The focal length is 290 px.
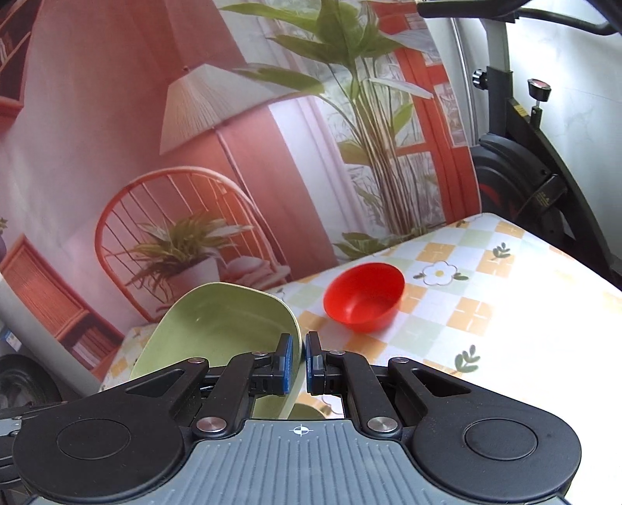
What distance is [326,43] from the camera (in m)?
0.428

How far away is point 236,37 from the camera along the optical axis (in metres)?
0.396

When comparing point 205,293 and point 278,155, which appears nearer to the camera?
point 205,293

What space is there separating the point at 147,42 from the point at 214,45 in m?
0.135

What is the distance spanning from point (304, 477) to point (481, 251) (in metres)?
0.482

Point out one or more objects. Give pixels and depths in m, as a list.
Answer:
- plate [218,330]: 0.202 m

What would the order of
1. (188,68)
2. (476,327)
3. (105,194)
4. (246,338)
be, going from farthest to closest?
(105,194) > (188,68) > (476,327) > (246,338)

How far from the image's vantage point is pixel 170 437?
0.162 ft

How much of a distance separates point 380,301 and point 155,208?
485 mm

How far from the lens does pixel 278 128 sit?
514 millimetres

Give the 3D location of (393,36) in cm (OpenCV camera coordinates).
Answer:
(19.5, -47.4, 41.9)

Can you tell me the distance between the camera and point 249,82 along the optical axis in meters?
0.452

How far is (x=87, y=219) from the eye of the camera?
1.720 ft

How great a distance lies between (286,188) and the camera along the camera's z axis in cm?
59.0

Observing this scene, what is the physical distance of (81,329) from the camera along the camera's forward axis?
687 millimetres

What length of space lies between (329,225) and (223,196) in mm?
243

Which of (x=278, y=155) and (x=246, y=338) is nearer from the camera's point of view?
(x=246, y=338)

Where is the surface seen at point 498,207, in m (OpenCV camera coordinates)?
(0.563, -0.177, 0.656)
